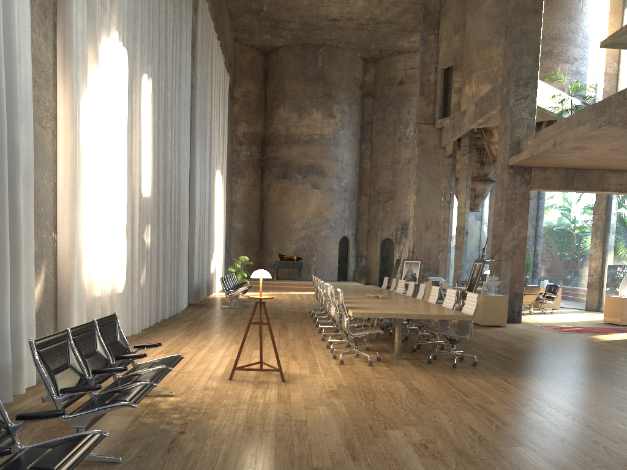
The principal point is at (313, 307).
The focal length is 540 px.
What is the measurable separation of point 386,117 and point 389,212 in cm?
470

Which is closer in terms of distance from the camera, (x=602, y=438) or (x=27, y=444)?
(x=27, y=444)

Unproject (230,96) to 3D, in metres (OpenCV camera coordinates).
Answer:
(-3.75, -9.55, 24.30)

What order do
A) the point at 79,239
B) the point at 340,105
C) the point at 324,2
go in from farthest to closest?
the point at 340,105, the point at 324,2, the point at 79,239

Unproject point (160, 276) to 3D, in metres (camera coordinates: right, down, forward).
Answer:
(-2.97, -0.60, 10.41)

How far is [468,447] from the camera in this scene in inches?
166

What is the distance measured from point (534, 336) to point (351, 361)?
209 inches

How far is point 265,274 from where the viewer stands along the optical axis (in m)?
6.21

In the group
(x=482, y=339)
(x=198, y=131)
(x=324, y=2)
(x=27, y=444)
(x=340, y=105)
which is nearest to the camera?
(x=27, y=444)

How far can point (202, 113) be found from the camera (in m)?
15.2

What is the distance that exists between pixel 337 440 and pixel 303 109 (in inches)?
944

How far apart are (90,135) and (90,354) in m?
3.46

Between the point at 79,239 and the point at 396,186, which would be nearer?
the point at 79,239

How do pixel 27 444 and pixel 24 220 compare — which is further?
pixel 24 220

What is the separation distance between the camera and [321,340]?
374 inches

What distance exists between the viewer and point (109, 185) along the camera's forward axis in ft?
23.7

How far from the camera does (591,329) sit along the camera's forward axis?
12565 millimetres

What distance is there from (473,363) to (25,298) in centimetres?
565

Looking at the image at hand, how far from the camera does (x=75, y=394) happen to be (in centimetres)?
359

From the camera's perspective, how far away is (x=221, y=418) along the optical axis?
4.73 meters

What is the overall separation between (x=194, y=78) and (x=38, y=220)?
10.2 m

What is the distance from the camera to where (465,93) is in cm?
1746

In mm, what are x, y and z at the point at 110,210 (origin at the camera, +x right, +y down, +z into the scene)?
(-2847, -1360, 7547)
